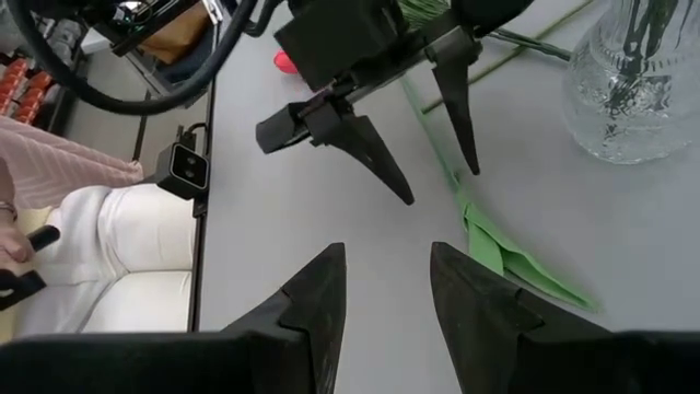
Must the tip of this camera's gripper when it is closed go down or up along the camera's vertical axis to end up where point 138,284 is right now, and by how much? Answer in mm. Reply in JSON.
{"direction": "down", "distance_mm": 121}

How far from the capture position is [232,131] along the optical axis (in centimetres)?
42.1

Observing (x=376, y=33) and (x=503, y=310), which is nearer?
(x=503, y=310)

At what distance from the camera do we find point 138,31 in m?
0.680

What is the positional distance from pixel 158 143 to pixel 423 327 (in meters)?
2.649

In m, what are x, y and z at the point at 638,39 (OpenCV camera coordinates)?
(0.123, -0.071, 0.151)

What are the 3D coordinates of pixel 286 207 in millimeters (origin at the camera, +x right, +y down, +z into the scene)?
(-65, 4, 334)

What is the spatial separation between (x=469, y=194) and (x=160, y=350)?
9.65 inches

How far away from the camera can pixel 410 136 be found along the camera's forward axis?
30.0 cm

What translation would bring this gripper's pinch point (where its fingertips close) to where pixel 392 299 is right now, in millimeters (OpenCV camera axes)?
(16, 50, 143)

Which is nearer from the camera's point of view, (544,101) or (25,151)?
(544,101)

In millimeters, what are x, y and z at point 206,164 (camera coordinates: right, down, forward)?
(-170, -44, 403)

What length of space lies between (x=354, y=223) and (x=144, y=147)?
269.0 cm

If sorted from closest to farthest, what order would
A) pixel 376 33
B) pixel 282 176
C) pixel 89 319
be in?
pixel 376 33 < pixel 282 176 < pixel 89 319

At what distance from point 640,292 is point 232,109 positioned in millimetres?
429

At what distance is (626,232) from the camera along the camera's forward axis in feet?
0.667

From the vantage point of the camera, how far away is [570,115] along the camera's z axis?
208mm

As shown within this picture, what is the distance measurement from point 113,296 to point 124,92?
3.109 m

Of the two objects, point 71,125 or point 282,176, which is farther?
point 71,125

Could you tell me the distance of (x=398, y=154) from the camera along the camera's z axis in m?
0.299

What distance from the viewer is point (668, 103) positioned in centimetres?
16.5

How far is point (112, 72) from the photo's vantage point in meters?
3.341

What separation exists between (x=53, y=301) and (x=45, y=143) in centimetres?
169.3

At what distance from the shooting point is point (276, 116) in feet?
0.757

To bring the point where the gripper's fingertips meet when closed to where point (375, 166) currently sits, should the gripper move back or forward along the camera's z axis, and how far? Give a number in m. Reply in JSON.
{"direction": "forward", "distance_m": 0.125}

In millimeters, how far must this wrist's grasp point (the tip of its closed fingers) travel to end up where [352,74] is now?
144

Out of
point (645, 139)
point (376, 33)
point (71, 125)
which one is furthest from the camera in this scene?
point (71, 125)
